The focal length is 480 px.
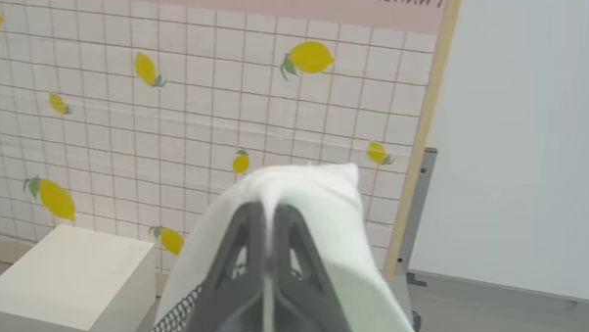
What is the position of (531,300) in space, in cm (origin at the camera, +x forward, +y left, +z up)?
(112.6, -53.0, -30.1)

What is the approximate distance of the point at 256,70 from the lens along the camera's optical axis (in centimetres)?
80.3

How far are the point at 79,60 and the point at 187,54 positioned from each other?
0.205 meters

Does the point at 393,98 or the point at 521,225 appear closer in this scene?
the point at 393,98

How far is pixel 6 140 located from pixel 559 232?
1.153 m

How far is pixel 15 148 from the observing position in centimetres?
93.0

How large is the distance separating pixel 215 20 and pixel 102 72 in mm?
234

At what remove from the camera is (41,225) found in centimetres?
100.2

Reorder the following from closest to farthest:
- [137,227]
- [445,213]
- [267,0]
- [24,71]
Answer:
[267,0]
[24,71]
[137,227]
[445,213]

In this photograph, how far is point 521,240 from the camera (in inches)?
42.22

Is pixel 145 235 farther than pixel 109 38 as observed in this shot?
Yes

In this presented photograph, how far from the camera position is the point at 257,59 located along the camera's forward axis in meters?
0.796

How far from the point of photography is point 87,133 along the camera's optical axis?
0.893 meters

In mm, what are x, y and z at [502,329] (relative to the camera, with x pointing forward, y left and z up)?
(1100, -456, -360)

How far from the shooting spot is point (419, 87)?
0.779 m

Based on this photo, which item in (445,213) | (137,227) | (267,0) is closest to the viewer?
(267,0)

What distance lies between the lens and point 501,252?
109.1 cm

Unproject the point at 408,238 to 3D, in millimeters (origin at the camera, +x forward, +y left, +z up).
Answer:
(1090, -250, -160)

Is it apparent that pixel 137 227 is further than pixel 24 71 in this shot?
Yes

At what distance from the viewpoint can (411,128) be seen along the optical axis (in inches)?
31.70

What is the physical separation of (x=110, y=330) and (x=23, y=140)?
0.416 meters

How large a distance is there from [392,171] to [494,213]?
13.69 inches

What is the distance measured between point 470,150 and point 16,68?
89.7cm
